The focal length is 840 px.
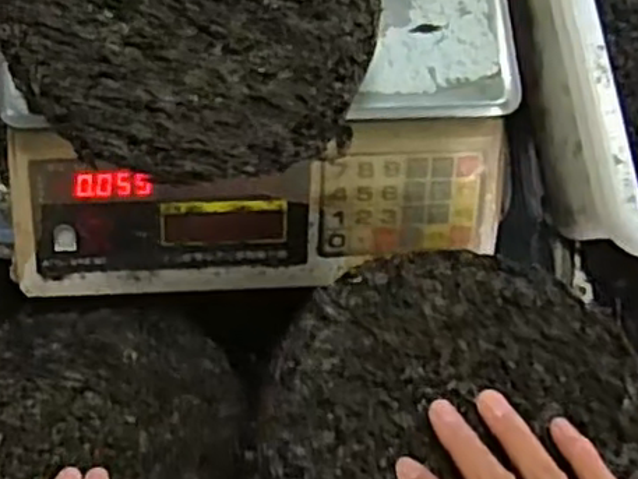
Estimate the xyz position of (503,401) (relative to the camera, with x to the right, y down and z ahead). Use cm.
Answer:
(9.2, 8.2, 47.4)

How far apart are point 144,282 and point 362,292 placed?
0.509 ft

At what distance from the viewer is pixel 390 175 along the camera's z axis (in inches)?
22.22

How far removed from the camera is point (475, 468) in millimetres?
447

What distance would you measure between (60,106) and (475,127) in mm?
271

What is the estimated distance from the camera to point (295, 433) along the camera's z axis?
474 mm

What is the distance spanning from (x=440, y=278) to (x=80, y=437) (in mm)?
254

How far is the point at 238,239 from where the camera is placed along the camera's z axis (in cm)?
56.3

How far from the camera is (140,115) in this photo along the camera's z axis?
1.398 ft

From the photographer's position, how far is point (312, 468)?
1.533ft

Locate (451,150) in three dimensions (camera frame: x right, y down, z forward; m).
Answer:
(0.083, -0.061, 0.565)

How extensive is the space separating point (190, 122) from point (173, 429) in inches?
8.75

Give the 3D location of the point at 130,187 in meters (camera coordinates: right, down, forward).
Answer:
(-0.125, -0.034, 0.536)

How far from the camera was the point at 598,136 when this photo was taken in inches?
20.35

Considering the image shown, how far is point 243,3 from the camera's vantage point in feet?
1.488

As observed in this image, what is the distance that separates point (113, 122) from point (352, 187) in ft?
0.625

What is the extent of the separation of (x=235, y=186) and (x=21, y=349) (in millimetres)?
188

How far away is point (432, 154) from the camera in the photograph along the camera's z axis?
56.4cm
